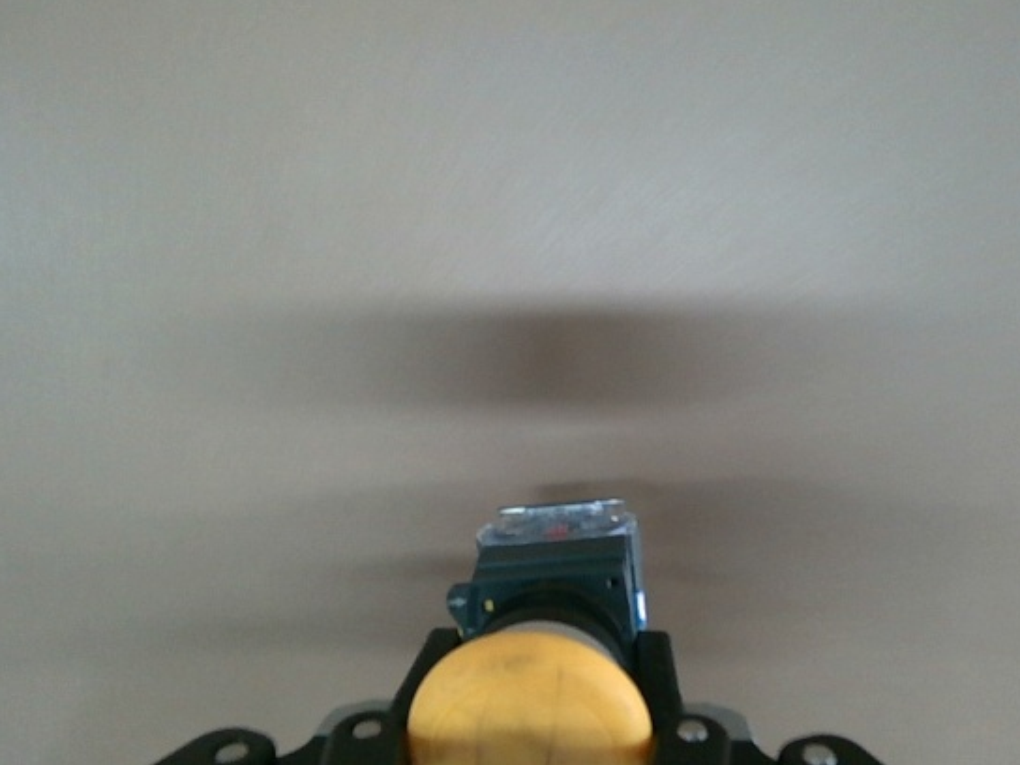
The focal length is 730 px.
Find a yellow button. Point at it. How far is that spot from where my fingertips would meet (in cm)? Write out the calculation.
Where the fingertips would meet: pixel (553, 675), depth: about 16.4 cm
Yellow button: pixel (527, 722), depth: about 10.8 cm
Ahead = object depth - fingertip depth = 10.8 - 16.4 = -5.6 cm
Right of the fingertips: about 0.0 cm
Down from the fingertips: about -1.3 cm
Distance = sqrt(ahead^2 + right^2 + down^2) = sqrt((-5.6)^2 + 0.0^2 + (-1.3)^2) = 5.7 cm
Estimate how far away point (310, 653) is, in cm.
22.4
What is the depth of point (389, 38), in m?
0.194
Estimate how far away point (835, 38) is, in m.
0.193
